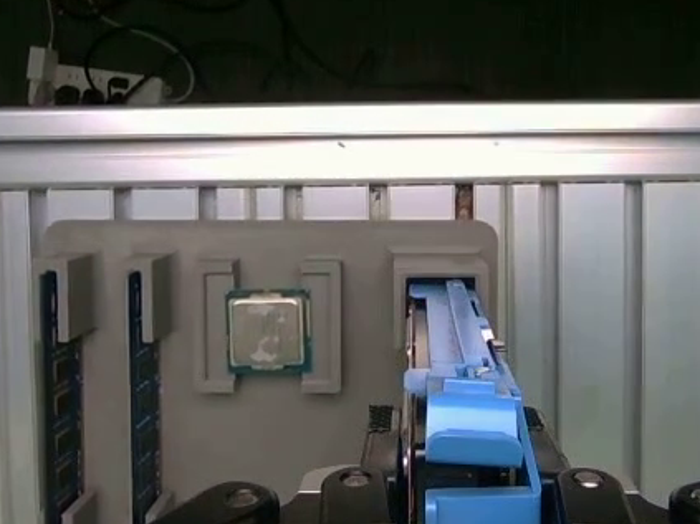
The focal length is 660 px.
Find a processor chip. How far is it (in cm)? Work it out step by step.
Pixel: (265, 321)
Opposite edges: (267, 291), (267, 371)
Span in the image = 371 - 291 = 80 px
Physical span ~ 3.5 cm
Distance from the camera = focal length * physical span / span in the image = 660 * 3.5 / 80 = 28.9 cm
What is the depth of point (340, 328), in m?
0.292
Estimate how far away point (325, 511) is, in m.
0.099
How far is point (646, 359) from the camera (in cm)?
31.2
